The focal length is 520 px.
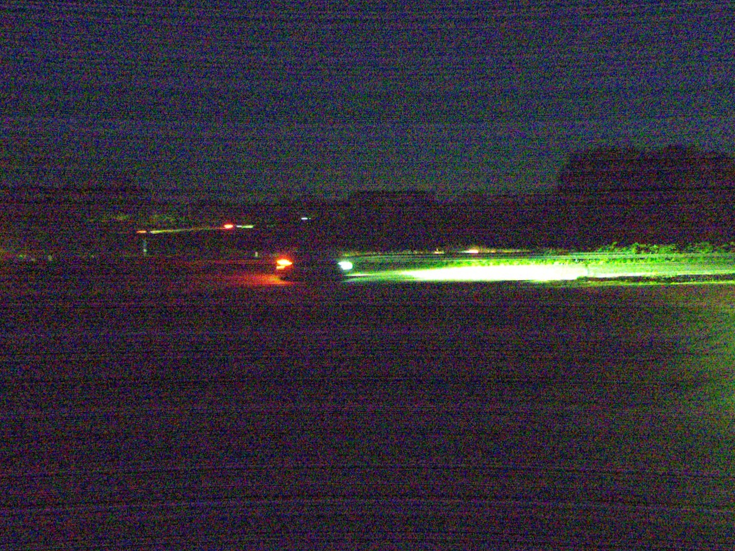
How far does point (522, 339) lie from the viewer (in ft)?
35.7

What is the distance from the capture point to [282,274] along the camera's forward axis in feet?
106

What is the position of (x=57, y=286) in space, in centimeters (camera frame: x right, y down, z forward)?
(-1747, 58, 2952)

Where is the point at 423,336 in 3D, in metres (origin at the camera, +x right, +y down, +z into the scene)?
(1.22, 1.28, 11.30)

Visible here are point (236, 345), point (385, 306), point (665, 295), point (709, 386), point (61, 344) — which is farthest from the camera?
point (665, 295)

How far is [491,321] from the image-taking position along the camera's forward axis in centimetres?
1451

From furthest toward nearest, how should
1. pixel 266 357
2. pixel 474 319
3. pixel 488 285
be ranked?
pixel 488 285 > pixel 474 319 > pixel 266 357

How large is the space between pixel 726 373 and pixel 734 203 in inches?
3057

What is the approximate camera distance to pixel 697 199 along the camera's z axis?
243ft

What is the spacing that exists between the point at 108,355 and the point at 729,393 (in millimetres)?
10058

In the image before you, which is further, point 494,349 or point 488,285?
point 488,285

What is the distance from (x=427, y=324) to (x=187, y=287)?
19010 mm

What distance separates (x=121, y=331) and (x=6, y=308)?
935cm

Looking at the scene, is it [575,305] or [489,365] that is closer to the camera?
[489,365]

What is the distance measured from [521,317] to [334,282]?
16.4 metres

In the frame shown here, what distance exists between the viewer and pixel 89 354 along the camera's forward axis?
10.2 meters

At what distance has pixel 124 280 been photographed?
107ft

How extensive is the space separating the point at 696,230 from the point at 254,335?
78298mm

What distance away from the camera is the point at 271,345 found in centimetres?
1074

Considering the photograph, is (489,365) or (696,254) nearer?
(489,365)

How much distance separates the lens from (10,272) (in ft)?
115

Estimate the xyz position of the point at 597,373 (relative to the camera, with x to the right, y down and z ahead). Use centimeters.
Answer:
(321, 131, 725)

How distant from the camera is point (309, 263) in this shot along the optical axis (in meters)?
32.6
